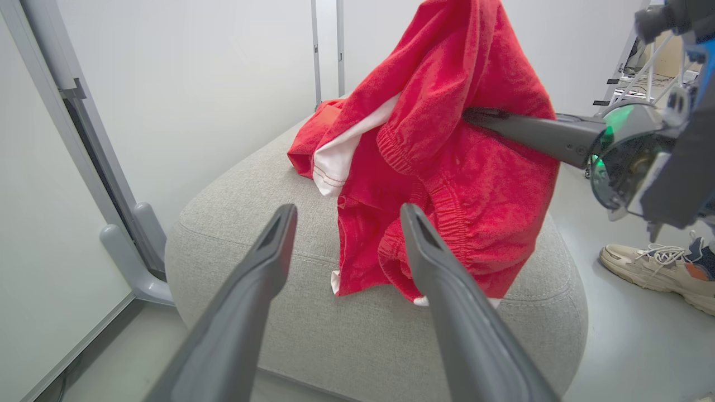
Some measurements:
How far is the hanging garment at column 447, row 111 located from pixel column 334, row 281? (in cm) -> Around 19.5 cm, point to point.
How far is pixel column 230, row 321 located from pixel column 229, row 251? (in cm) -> Around 29.9 cm, point to point.
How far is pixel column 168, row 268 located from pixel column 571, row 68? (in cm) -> Around 143.1 cm, point to point.
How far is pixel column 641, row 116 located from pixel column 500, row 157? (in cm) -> Around 6.9 cm, point to point.
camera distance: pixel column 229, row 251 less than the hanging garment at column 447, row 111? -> Nope.
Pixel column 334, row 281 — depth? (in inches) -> Roughly 10.8 in from the viewpoint.
